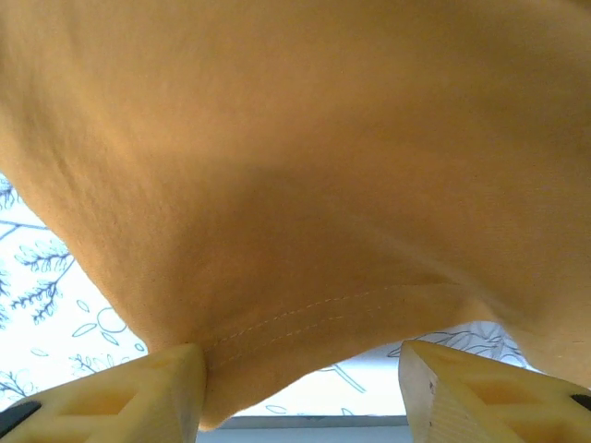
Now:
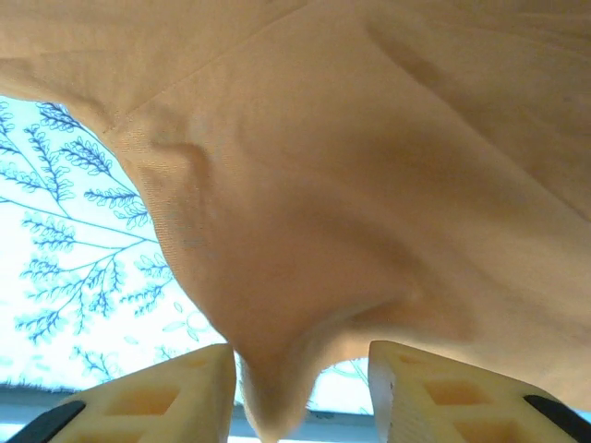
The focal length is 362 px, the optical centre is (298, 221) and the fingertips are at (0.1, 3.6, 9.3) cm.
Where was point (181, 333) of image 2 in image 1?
[95, 337]
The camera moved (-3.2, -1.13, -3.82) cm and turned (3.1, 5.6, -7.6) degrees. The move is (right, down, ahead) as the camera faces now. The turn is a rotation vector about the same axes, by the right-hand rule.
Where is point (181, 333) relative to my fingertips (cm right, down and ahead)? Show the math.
In image 1: (95, 337)
Lens distortion: small
With the camera's turn undone = (95, 337) rotated by (-3.1, -5.6, 7.6) degrees = (25, 334)
Disparity in x = 25 - 181 = -156 px
Pixels from centre = 25 - 298 = -273 px
Depth = (focal length * move right - pixels from centre * move ahead) / disparity = (362 * (-3.2) - (-273) * (-3.82)) / (-156) = (-1158.4 - 1042.86) / (-156) = -2201.26 / (-156) = 14.1 cm
Right of the camera = (x - centre x) * depth / focal length = (181 - 298) * 14.1 / 362 = -4.6 cm
Down from the camera = (y - centre y) * depth / focal length = (333 - 221) * 14.1 / 362 = 4.4 cm
Offset = (right, down, depth) - fingertips = (-4.6, 4.4, 14.1) - (0.1, 3.6, 9.3) = (-4.7, 0.8, 4.8) cm
If I closed now, would that point be between the fingertips? no
